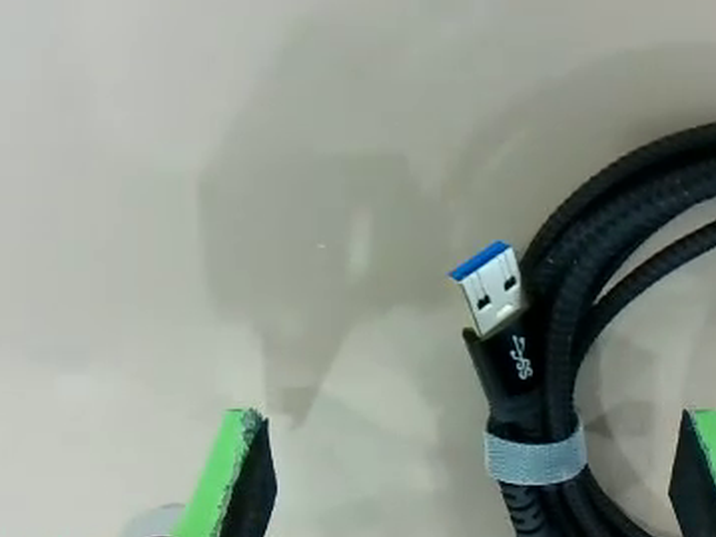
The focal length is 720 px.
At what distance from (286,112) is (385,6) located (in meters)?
0.028

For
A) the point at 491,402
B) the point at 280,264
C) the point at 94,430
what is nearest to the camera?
the point at 491,402

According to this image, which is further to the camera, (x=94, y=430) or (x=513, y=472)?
(x=94, y=430)

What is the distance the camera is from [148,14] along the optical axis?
137 millimetres

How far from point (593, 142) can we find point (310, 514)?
11.1 centimetres

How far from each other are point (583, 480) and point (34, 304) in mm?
133

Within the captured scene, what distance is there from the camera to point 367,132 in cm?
13.8

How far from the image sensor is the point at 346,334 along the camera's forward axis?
15.4cm

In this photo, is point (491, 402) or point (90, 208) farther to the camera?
point (90, 208)

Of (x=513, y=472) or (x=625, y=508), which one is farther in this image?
(x=625, y=508)

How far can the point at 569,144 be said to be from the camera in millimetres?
133

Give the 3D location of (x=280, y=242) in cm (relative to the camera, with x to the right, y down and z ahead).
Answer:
(-1.6, -0.5, 14.9)

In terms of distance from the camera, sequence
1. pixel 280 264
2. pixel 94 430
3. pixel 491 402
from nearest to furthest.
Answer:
pixel 491 402, pixel 280 264, pixel 94 430

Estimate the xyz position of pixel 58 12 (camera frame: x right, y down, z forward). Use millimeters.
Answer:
(-66, -54, 140)

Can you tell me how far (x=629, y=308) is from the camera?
142 mm

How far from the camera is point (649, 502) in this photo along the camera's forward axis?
157 millimetres

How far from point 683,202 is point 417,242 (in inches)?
2.08

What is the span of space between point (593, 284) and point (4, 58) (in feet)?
0.443

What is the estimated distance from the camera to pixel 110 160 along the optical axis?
14.9 cm

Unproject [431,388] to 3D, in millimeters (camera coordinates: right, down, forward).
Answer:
(16, 26, 155)

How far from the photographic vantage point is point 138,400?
169 mm

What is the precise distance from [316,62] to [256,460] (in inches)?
3.02

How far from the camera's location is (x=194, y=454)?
172mm
